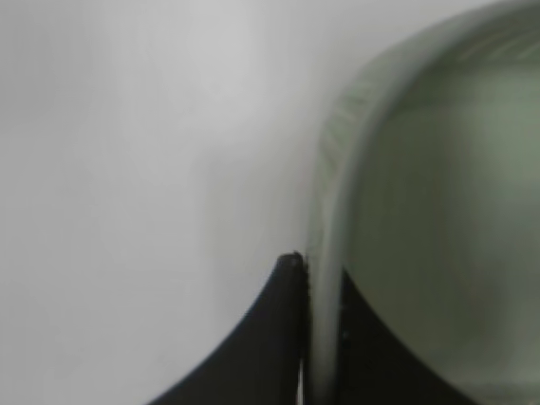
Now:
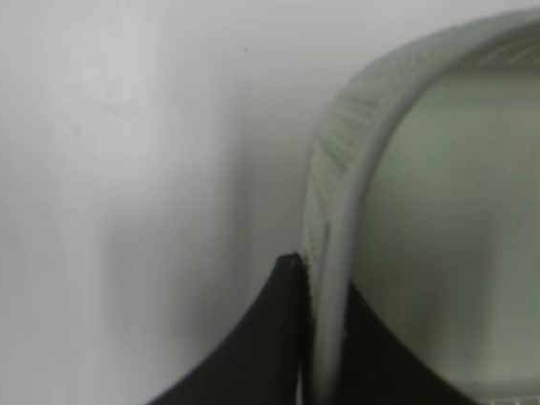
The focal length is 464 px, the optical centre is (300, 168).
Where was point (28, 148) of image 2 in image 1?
[74, 4]
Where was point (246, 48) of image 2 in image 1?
out of view
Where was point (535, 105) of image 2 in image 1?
out of view
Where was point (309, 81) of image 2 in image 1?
out of view
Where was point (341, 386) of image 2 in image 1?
on the gripper
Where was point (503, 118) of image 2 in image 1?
out of view
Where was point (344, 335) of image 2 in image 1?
on the gripper
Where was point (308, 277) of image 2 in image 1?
on the gripper
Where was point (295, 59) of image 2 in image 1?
out of view
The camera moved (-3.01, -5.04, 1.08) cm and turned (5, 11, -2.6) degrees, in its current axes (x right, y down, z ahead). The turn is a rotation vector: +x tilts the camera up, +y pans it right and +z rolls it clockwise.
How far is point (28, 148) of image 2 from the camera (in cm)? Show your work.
In image 1: (74, 4)
Lens distortion: small
Corrected for the turn = (74, 4) rotated by (-5, -11, 2.6) degrees = (-32, 19)
Shift in y = 19 - 148 = -129 px
Pixels from centre = 19 - 168 = -149 px
Depth = (focal length × move down - pixels from centre × move ahead) / shift = (464 × (-5.04) - (-149) × 1.08) / (-129) = (-2338.56 - (-160.92)) / (-129) = -2177.64 / (-129) = 16.9 cm
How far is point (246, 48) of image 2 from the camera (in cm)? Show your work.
In image 1: out of view, so can't triangulate
Estimated depth ≈ 18.6 cm
